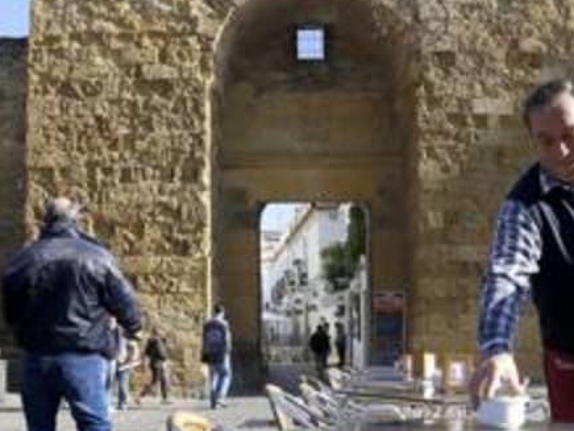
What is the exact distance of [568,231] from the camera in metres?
2.75

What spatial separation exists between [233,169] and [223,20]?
2904mm

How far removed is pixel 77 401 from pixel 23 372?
326 mm

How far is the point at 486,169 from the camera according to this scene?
1499 centimetres

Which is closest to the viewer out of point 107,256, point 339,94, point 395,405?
point 395,405

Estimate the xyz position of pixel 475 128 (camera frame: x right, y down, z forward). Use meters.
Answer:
(2.77, -1.27, 15.04)

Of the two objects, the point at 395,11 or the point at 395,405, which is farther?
the point at 395,11

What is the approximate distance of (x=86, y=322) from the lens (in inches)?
185

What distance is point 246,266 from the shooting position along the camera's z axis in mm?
17037

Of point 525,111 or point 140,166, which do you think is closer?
point 525,111

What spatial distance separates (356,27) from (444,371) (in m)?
11.3

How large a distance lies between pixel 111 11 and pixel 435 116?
4935 millimetres

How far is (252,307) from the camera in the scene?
17.0 metres

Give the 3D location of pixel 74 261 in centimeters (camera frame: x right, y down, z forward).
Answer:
(-96, 21, 475)

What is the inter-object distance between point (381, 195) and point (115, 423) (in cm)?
754

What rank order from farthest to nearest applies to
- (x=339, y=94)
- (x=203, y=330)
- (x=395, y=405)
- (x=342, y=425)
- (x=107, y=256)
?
(x=339, y=94), (x=203, y=330), (x=107, y=256), (x=395, y=405), (x=342, y=425)

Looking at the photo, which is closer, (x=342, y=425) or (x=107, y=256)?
(x=342, y=425)

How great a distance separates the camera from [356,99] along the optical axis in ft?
56.5

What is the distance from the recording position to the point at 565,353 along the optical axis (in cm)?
279

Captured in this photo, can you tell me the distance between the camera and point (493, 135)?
49.4 feet

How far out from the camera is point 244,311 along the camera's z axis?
1698cm

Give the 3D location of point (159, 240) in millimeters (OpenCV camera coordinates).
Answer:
(-1803, 361, 14859)

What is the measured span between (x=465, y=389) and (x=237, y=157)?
1263cm
